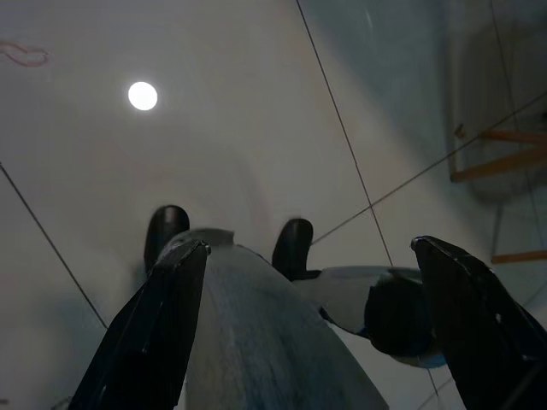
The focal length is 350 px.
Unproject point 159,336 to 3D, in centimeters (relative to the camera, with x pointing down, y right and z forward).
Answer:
(2.8, -2.5, 7.3)

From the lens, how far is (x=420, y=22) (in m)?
0.87

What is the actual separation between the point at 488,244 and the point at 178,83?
0.95 m

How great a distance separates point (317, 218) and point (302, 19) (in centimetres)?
43.0

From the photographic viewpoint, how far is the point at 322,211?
784 millimetres

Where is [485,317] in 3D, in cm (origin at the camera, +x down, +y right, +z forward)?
(2.5, 4.5, 7.5)

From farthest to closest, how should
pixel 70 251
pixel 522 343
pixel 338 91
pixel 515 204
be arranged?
pixel 515 204 → pixel 338 91 → pixel 70 251 → pixel 522 343

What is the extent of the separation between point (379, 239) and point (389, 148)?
8.75 inches

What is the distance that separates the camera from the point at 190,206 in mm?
653

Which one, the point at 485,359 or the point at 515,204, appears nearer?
the point at 485,359

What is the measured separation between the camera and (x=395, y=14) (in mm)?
838

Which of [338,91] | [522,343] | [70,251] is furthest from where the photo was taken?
[338,91]

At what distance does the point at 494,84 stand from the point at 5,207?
1.19 m

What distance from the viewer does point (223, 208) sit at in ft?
2.23

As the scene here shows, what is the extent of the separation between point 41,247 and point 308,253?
0.48 meters

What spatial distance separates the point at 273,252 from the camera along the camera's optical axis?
0.72 m

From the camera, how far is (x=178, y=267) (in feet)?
0.28

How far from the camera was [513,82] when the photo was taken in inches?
40.17

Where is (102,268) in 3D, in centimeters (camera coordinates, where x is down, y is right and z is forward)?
(11.1, -30.0, 58.4)

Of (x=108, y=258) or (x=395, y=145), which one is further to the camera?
(x=395, y=145)

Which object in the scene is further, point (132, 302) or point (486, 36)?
point (486, 36)

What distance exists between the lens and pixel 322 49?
746mm

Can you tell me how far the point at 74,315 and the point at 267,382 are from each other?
1.928ft
